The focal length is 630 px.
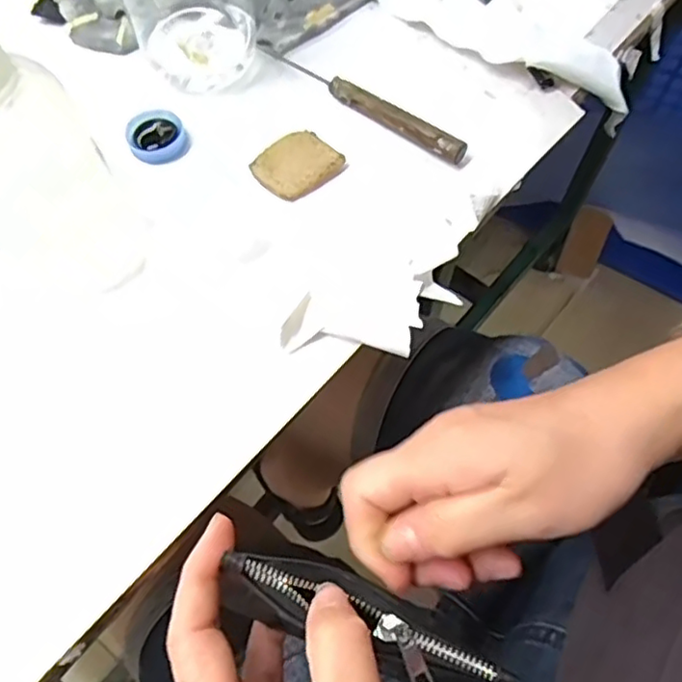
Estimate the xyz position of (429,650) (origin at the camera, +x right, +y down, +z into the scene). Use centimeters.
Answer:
(2.9, 10.3, 21.0)

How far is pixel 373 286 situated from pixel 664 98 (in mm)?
1237

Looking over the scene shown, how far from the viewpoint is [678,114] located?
1.274 meters

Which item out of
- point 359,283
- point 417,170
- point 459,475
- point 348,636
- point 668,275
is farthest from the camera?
point 668,275

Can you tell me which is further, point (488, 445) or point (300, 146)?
point (300, 146)

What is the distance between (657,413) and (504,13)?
28.7 cm

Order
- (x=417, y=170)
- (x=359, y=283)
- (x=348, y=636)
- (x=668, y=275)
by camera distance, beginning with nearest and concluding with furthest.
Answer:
(x=348, y=636) < (x=359, y=283) < (x=417, y=170) < (x=668, y=275)

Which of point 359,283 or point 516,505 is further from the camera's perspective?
point 359,283

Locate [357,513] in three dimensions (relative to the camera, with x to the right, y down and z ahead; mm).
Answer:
(6, 63, 231)

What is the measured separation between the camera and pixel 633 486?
21.1 centimetres

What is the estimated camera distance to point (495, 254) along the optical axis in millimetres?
1176

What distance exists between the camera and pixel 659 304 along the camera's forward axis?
3.887ft

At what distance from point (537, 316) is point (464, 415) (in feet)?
3.566

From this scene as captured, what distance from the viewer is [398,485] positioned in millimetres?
224

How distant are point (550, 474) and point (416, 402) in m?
0.198

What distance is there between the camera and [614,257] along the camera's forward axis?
3.885 feet

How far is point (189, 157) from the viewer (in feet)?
1.105

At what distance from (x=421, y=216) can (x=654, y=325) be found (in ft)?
3.422

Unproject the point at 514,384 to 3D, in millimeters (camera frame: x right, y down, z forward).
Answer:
(114, 29, 412)

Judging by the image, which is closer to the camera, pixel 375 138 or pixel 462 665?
pixel 462 665

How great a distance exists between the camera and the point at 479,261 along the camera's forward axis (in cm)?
118.0

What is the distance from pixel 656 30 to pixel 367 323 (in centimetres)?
30.4

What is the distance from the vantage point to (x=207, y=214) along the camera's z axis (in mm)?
320
